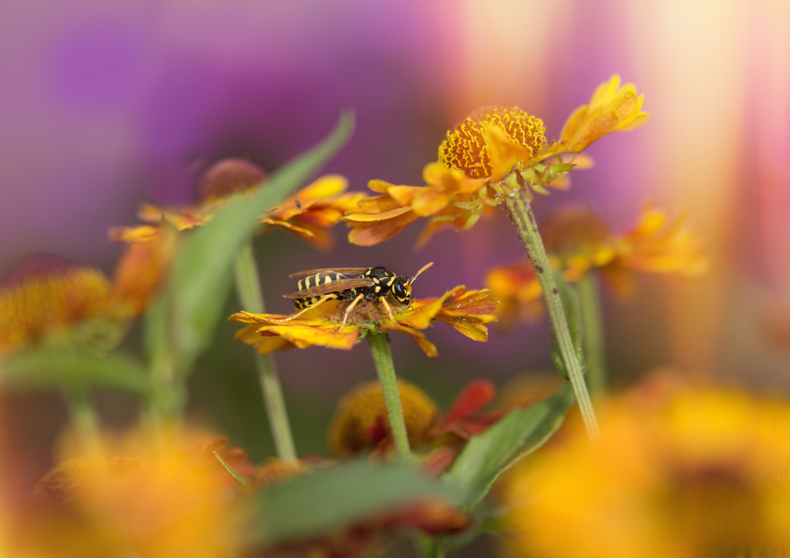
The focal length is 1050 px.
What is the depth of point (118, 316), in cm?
18.5
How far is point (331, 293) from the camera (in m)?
0.16
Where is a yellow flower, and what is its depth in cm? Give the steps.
Position in the image: (490, 166)
Edge pixels: (348, 234), (640, 97)
Apparent size = sqrt((640 - 348)**2 + (234 - 97)**2) = 323 px
Real size ~ 4.6 cm
Distance = focal length * real size / apparent size = 1050 * 4.6 / 323 = 15.0 cm
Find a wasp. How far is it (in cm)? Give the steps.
Position in the image: (351, 289)
Edge pixels: (283, 295), (433, 263)
Apparent size = sqrt((433 - 283)**2 + (295 - 263)**2) = 153 px
Real size ~ 2.4 cm
Distance = focal length * real size / apparent size = 1050 * 2.4 / 153 = 16.5 cm
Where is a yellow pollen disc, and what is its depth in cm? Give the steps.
Position in the image: (474, 143)
Edge pixels: (439, 156), (541, 120)
Apparent size = sqrt((541 - 439)**2 + (156 - 120)**2) = 108 px
Real size ~ 1.6 cm
Distance = focal length * real size / apparent size = 1050 * 1.6 / 108 = 15.6 cm
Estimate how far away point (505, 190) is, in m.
0.15
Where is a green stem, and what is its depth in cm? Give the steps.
Position in the image: (552, 300)
Edge pixels: (517, 192), (597, 438)
Apparent size = sqrt((597 - 517)**2 + (438 - 192)**2) = 259 px
Real size ~ 3.4 cm
Distance = focal length * real size / apparent size = 1050 * 3.4 / 259 = 13.8 cm
